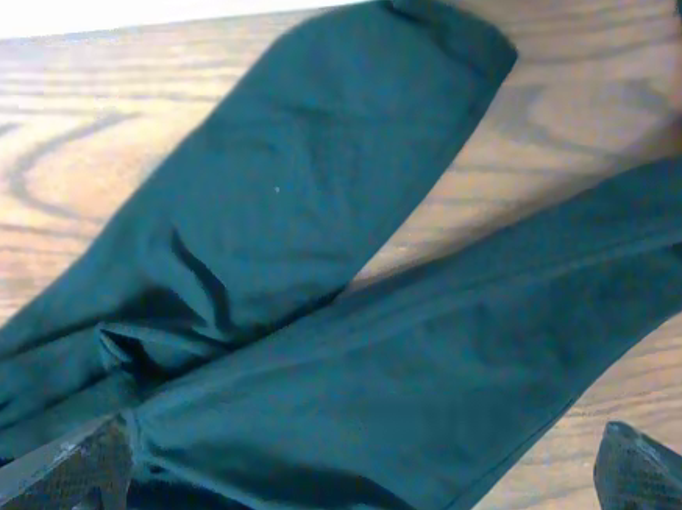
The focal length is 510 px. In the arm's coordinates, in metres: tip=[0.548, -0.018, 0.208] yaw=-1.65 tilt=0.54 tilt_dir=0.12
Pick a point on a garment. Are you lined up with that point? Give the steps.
Garment: pixel (331, 414)
Spot straight below the gripper: (407, 365)
Gap right in the image ≈ -0.046 m
Gap up in the image ≈ -0.031 m
Image right, in the arm's axes = (cos(yaw), sin(yaw)) = (cos(-1.65), sin(-1.65)) = (-0.079, -0.997)
Image up, in the arm's axes = (-sin(yaw), cos(yaw)) = (0.997, -0.079)
Move = gap right × image right + gap up × image up = -0.046 × (-0.079, -0.997) + (-0.031) × (0.997, -0.079) = (-0.027, 0.048) m
Goal = tip + move = (0.548, -0.018) + (-0.027, 0.048) = (0.521, 0.030) m
Distance to move = √((-0.027)² + 0.048²) = 0.055 m
Lined up (within 0.02 m)? 0.055 ≥ 0.02, so no
